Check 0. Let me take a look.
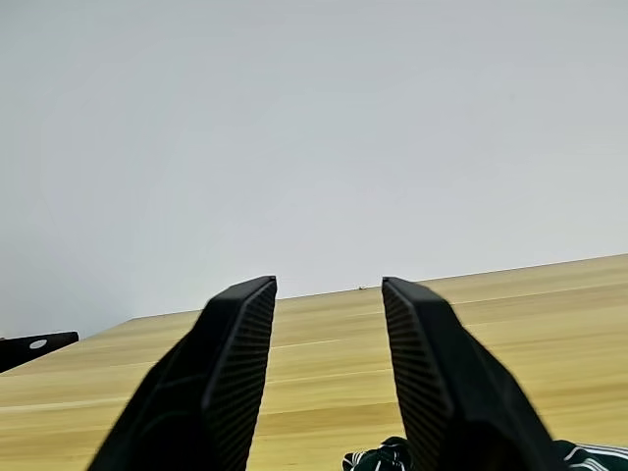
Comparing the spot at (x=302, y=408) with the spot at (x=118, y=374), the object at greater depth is the spot at (x=118, y=374).
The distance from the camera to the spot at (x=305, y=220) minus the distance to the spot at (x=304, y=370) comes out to 379 mm.
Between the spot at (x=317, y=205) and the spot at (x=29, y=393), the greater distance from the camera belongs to the spot at (x=317, y=205).
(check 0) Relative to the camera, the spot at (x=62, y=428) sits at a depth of 331 mm.
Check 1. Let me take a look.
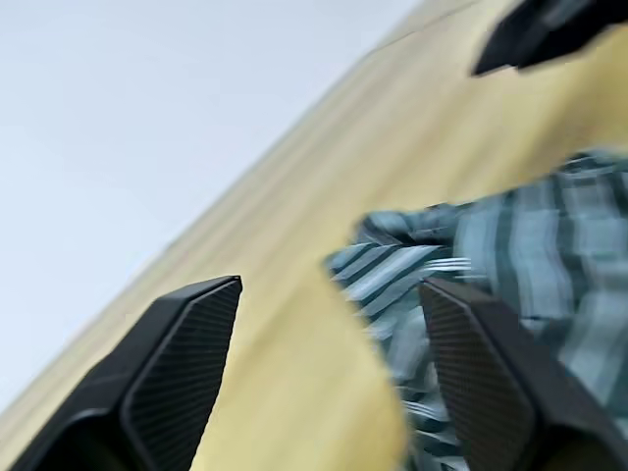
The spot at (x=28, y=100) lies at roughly 524 mm from the camera.
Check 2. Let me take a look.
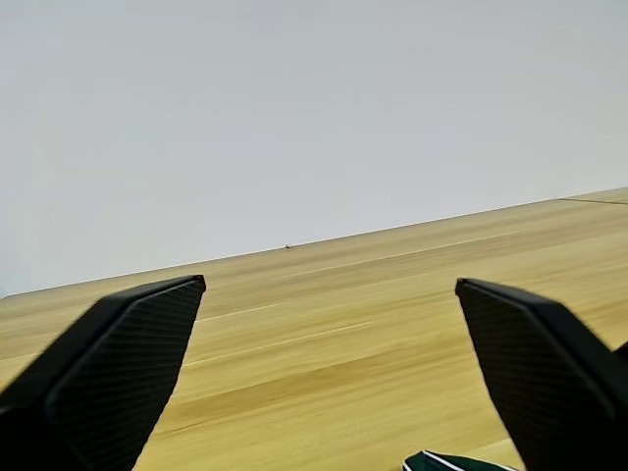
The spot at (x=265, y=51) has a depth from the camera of 650 mm.
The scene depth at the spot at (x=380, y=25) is 678 mm.
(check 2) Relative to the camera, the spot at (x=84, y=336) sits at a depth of 55 mm.
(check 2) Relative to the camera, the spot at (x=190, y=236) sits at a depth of 742 mm.
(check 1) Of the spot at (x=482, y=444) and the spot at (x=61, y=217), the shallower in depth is the spot at (x=482, y=444).
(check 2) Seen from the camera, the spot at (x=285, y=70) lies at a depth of 669 mm.
